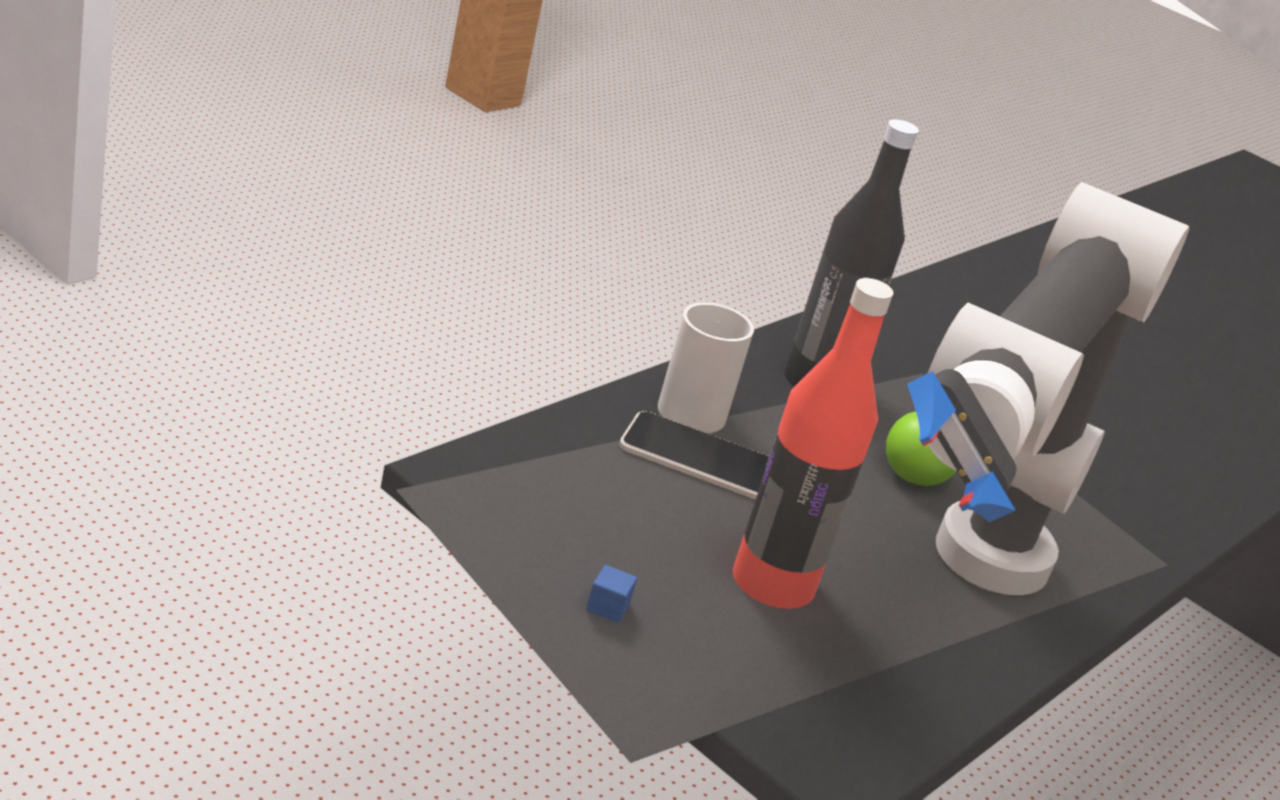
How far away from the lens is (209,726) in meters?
2.038

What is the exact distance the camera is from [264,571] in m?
2.299

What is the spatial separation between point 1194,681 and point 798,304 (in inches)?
43.80

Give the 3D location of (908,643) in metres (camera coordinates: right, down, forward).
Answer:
(0.233, 0.211, 1.468)

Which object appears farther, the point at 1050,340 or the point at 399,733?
the point at 399,733

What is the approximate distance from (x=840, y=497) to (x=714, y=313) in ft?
1.080

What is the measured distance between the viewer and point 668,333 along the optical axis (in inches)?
122.61

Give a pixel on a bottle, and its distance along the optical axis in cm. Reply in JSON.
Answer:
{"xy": [814, 462], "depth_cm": 139.0}

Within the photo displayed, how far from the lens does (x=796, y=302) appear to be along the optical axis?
333.9 cm

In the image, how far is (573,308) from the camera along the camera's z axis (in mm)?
3112

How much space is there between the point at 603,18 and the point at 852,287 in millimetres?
2910

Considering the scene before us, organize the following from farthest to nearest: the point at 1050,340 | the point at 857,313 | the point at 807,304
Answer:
1. the point at 807,304
2. the point at 857,313
3. the point at 1050,340

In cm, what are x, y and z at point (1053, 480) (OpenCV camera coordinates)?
(36.6, 7.1, 149.7)

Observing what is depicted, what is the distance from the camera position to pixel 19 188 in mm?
2811

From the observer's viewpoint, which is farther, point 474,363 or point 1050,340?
point 474,363

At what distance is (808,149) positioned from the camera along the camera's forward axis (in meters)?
4.027

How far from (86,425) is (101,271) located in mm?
455

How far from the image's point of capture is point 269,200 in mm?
3195

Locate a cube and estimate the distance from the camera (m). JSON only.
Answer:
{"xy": [611, 593], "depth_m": 1.389}
